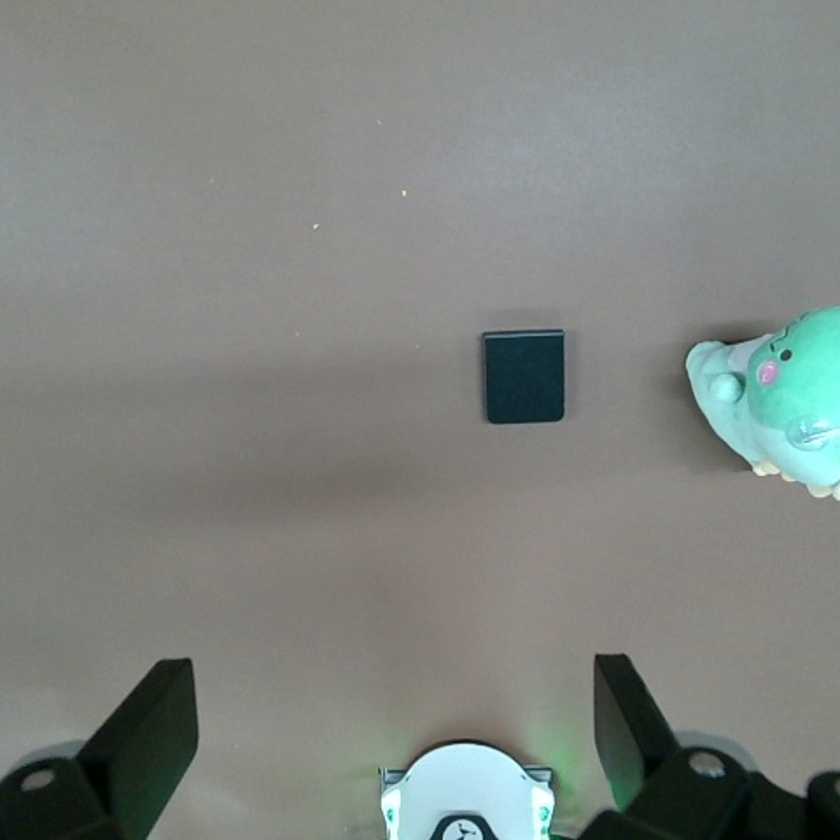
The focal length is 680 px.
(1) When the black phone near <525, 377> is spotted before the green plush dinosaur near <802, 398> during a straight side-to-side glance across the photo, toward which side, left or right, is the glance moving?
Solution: right
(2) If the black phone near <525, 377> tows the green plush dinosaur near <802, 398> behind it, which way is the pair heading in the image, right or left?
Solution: left
